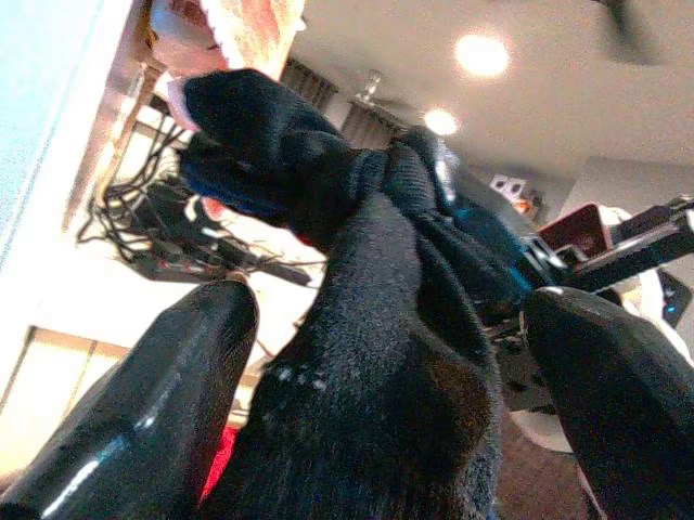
Input: Depth difference? the spot at column 402, row 203 vs. the spot at column 378, row 342. Report lengths in inches.
Output: About 1.3 in
Input: The sock at column 369, row 356 is how far from the camera (inches)?
Output: About 3.1 in
Input: What is the distance between the camera and the spot at column 566, row 416 (inches)?
Output: About 3.4 in
Input: In this picture, how far from the camera is the spot at column 479, row 379 (inches)?
Output: About 3.3 in
